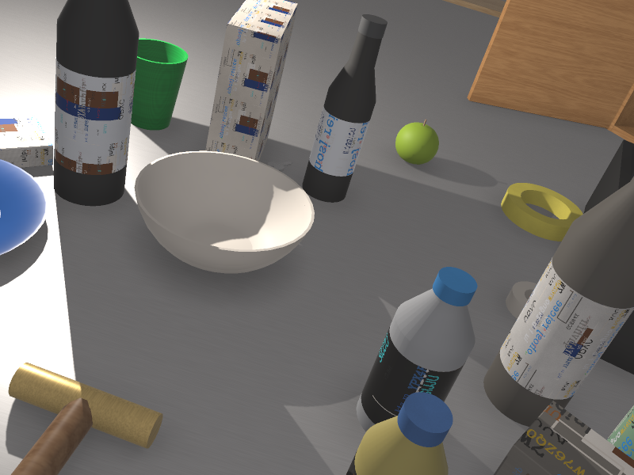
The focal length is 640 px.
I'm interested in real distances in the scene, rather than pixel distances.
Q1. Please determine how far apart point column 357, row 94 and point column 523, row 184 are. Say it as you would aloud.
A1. Thirty-five centimetres

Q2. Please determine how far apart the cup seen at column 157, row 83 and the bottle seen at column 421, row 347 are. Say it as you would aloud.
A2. Fifty-three centimetres

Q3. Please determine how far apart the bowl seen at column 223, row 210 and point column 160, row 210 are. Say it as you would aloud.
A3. Eight centimetres

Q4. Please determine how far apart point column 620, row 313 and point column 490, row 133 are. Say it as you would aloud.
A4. Seventy-one centimetres

